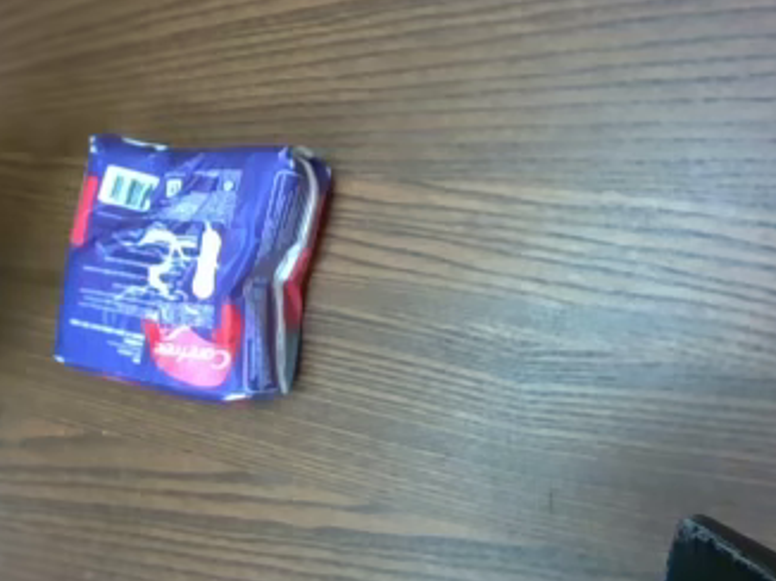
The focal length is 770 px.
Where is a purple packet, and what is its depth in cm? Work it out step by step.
Position in the image: (194, 227)
Endpoints: (166, 385), (212, 152)
Apparent span = sqrt((212 - 166)**2 + (385 - 152)**2) = 237 px
Actual span ~ 11.7 cm
Depth = focal length * actual span / apparent span = 770 * 11.7 / 237 = 38.0 cm
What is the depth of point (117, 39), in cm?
48.1
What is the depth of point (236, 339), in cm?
36.7
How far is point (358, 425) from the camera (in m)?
0.391
